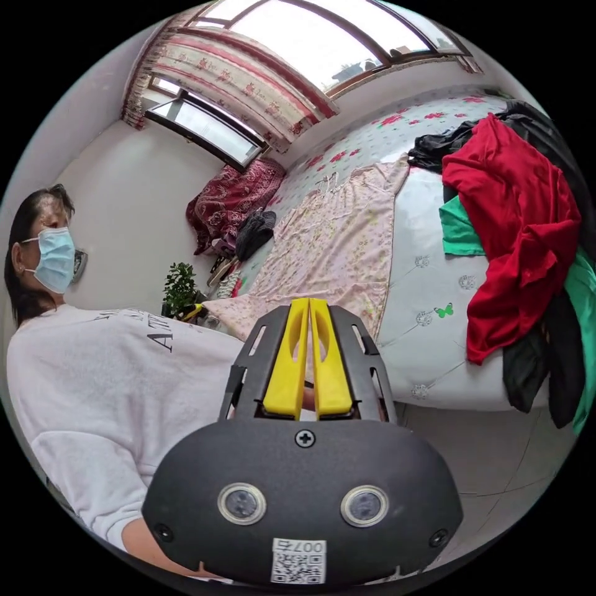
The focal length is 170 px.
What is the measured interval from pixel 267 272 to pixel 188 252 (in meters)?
1.178

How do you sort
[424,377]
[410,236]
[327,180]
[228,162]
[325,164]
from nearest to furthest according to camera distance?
1. [424,377]
2. [410,236]
3. [327,180]
4. [325,164]
5. [228,162]

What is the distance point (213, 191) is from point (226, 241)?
20.45 inches

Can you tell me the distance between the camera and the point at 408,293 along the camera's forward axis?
12.11 inches

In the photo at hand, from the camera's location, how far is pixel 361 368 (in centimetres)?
7.1

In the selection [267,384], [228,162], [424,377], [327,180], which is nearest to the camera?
[267,384]

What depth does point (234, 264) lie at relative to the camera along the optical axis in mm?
1274

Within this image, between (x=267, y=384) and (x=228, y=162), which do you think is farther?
(x=228, y=162)

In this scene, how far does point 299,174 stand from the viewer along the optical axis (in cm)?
124.0

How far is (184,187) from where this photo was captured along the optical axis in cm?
134.8

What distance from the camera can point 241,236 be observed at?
1021 millimetres

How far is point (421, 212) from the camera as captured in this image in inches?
13.63

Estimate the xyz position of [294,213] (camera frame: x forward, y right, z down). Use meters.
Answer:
(0.896, -0.025, -0.509)

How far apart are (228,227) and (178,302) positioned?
71.3cm

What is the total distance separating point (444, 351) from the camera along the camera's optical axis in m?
0.221

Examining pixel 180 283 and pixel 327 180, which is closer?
pixel 327 180

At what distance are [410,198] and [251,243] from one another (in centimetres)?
87.8

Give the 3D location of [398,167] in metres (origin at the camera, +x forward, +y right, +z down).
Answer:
(0.439, 0.348, -0.482)

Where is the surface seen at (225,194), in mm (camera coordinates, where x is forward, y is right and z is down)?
(1291, -654, -984)

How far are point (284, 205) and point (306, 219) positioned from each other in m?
0.486

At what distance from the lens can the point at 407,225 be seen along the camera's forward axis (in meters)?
0.365

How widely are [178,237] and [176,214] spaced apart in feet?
0.834

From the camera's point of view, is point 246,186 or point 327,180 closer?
point 327,180
